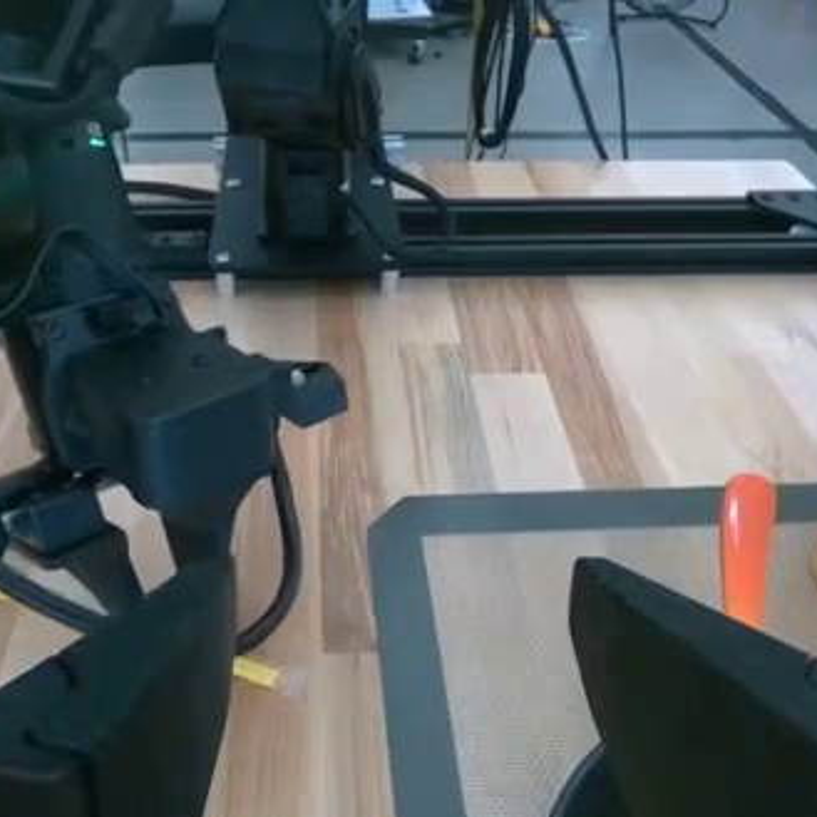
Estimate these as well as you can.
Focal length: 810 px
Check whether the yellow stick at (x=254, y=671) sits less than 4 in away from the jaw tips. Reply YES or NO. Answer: NO
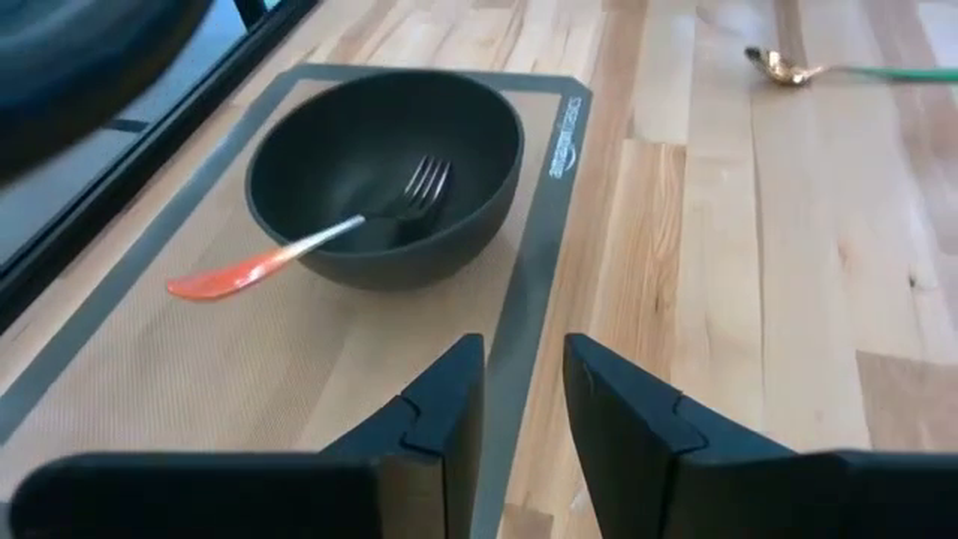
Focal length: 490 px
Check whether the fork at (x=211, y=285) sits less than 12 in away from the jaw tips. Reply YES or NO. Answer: YES
